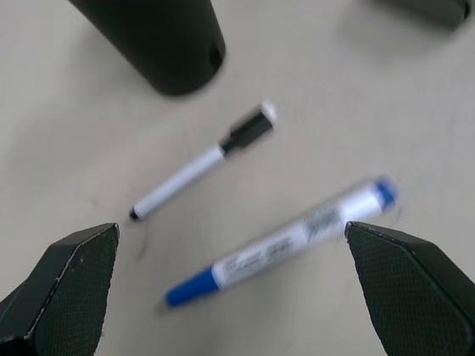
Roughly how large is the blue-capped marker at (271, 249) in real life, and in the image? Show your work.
Real span ≈ 13.0 cm
Endpoints: (166, 303), (393, 188)
Apparent span = √((393 - 166)² + (303 - 188)²) = 254 px
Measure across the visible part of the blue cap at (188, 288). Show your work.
Real span ≈ 3.0 cm
Endpoints: (165, 298), (213, 278)
Apparent span = √((213 - 165)² + (298 - 278)²) = 52 px
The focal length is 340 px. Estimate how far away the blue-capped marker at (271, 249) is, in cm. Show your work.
Distance from the camera = focal length · real span / apparent span = 340 · 13.0 / 254 = 17.4 cm
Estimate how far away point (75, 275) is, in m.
0.071
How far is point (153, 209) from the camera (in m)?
0.215
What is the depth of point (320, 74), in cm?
19.9
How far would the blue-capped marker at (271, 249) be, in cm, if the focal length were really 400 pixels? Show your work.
Distance from the camera = focal length · real span / apparent span = 400 · 13.0 / 254 = 20.5 cm
